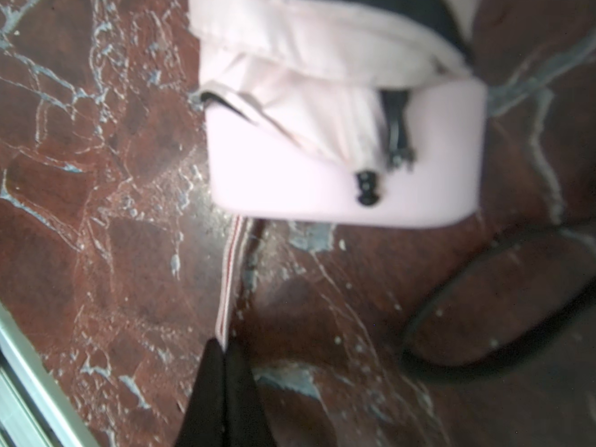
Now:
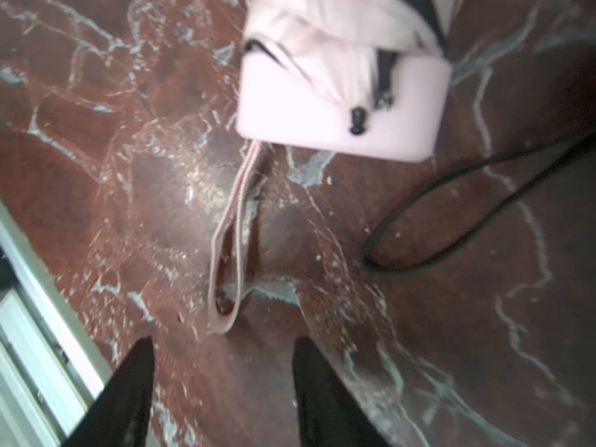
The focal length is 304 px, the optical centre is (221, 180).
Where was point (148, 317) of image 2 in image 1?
[144, 405]
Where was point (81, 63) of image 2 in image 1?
[45, 119]
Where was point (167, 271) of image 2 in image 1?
[160, 353]
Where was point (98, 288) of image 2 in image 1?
[87, 369]
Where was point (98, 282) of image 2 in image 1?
[87, 363]
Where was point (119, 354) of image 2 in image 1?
[117, 445]
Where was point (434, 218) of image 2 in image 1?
[488, 291]
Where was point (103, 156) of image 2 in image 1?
[78, 221]
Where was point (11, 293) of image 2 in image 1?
[0, 373]
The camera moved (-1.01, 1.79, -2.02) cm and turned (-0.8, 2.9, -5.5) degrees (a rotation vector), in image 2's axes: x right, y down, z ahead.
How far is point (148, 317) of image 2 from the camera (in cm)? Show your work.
In image 1: (144, 405)
Lens distortion: small, but non-square pixels can throw off triangulation
Depth by eye ≈ 13.5 cm
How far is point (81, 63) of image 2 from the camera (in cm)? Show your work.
In image 1: (45, 119)
Lens distortion: small, but non-square pixels can throw off triangulation
Depth by eye ≈ 13.7 cm
